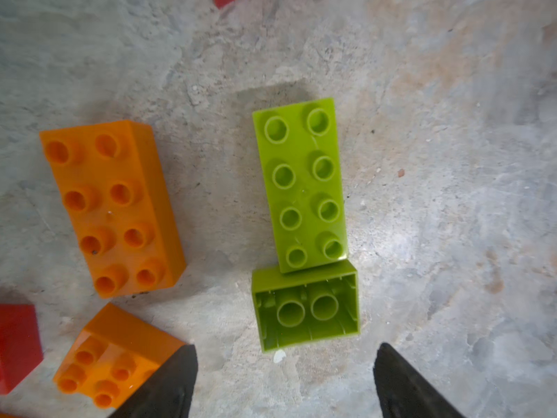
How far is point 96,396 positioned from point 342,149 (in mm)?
152

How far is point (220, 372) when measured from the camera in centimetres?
12.9

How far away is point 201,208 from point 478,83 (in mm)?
137

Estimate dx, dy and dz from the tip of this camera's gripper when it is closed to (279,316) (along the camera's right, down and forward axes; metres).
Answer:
(-0.003, -0.011, 0.006)

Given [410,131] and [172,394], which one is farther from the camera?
[410,131]

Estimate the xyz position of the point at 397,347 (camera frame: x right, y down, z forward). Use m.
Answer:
(0.071, 0.077, 0.133)

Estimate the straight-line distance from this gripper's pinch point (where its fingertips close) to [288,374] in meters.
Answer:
0.052

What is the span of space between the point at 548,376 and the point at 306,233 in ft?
0.672

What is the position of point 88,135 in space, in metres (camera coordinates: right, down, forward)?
(-0.064, -0.023, 0.082)

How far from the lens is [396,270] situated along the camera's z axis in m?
0.122

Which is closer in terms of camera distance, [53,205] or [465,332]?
[53,205]

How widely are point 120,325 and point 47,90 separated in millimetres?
97

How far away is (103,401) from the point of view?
106 millimetres

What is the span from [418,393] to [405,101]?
104 millimetres

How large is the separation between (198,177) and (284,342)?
7.9cm

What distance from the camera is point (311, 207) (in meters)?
0.093

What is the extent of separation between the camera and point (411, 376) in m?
0.069

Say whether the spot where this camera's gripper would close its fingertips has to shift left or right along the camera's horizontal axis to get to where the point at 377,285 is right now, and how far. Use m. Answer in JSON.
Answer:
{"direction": "right", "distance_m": 0.051}

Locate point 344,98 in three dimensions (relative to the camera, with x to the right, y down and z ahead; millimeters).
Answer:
(29, -45, 103)

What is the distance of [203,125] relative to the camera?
0.102 meters

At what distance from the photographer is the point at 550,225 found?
123 millimetres

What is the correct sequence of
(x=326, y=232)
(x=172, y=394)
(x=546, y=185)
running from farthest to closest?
(x=546, y=185)
(x=326, y=232)
(x=172, y=394)

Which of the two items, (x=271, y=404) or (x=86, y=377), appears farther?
(x=271, y=404)

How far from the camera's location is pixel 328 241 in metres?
0.093

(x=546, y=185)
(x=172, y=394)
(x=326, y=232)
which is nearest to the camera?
(x=172, y=394)

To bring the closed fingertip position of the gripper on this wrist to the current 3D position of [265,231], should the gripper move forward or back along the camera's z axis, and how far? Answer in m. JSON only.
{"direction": "forward", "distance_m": 0.020}

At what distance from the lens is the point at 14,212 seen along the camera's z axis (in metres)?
0.104
